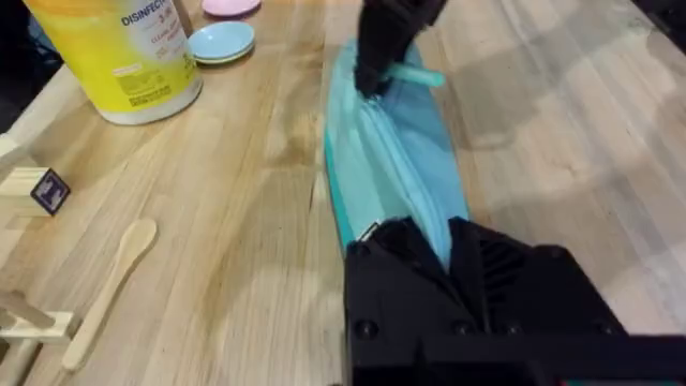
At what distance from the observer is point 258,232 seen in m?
0.296

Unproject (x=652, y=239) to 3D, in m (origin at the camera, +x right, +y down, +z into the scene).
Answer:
(0.218, 0.030, 0.272)

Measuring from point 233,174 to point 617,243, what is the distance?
29.7cm

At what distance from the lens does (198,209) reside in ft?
1.029

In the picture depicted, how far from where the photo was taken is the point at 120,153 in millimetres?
362

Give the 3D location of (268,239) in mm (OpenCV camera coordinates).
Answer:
(-53, 32, 292)

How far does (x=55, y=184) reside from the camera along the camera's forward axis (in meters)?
0.319

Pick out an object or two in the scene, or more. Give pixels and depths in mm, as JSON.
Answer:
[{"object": "wooden spoon", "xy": [107, 290], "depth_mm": 270}, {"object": "light blue plate", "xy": [220, 43], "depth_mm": 455}, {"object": "pouch", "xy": [391, 161], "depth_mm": 201}, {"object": "yellow disinfectant tub", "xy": [122, 54], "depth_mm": 329}]

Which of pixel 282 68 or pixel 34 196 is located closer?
pixel 34 196

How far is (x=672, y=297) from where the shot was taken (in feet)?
0.804

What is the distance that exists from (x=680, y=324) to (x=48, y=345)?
0.391 m

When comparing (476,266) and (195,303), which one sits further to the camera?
(195,303)

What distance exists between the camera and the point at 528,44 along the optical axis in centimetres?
43.6

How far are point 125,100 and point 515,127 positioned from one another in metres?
0.357

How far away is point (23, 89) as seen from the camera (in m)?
1.690

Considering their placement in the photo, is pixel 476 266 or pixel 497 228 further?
pixel 497 228

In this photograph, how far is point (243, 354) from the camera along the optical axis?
0.785 feet

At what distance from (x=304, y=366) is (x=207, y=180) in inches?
7.04
